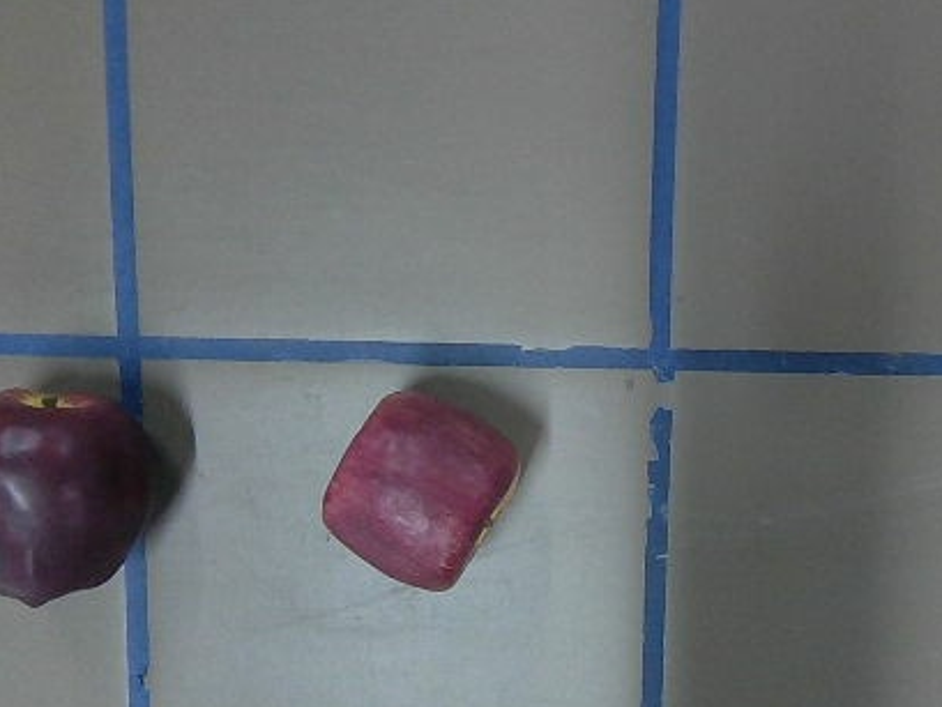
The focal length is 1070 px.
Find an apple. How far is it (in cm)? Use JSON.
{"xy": [47, 473], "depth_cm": 42.4}
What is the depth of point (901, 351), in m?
0.478
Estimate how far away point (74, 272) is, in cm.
47.3
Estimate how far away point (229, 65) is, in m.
0.461
